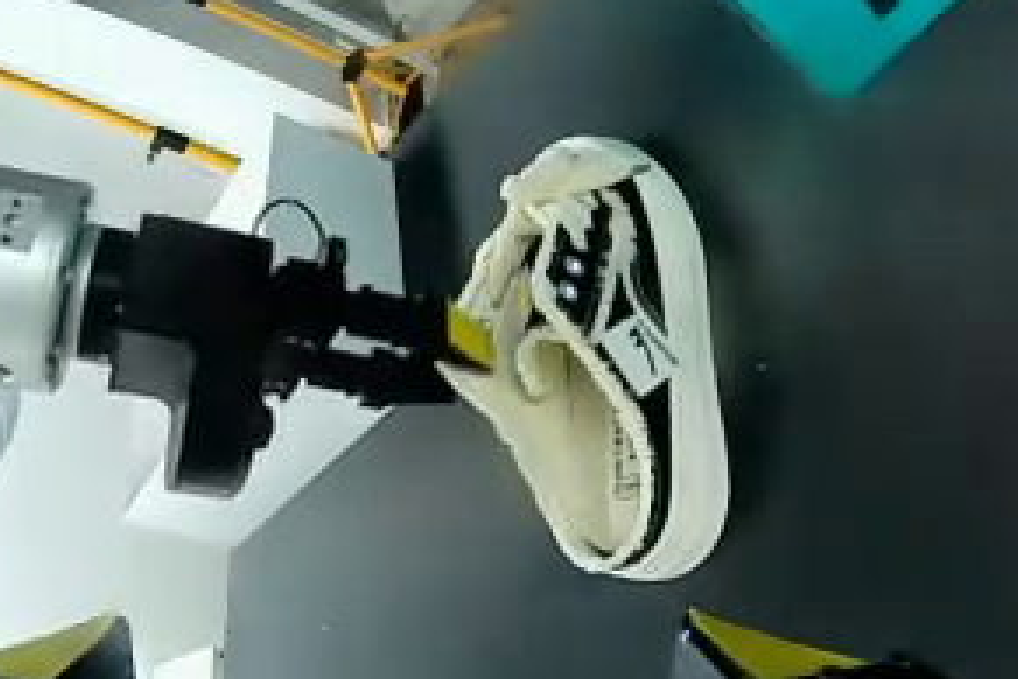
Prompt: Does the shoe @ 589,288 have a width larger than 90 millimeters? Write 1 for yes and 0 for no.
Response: 1

